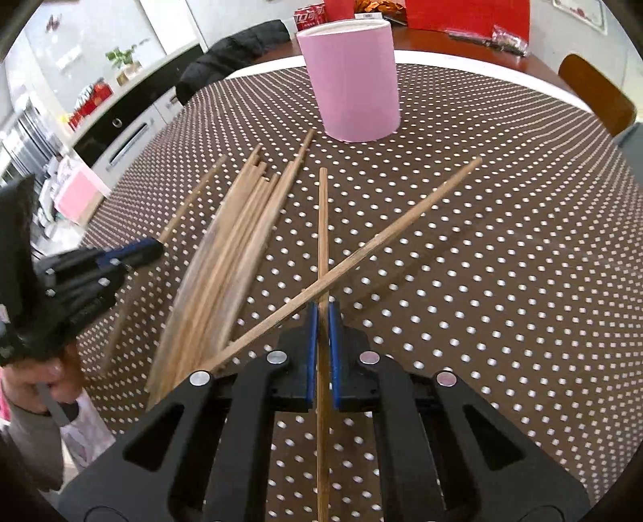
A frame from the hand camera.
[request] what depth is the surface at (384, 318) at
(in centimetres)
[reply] 12.2 cm.
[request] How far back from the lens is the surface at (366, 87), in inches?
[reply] 6.8 in.
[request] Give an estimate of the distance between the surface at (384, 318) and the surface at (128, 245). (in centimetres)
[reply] 18.0 cm.
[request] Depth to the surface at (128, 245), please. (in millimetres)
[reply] 142 mm.
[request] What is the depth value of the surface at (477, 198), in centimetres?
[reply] 14.8 cm.
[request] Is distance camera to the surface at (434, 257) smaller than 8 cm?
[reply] No.
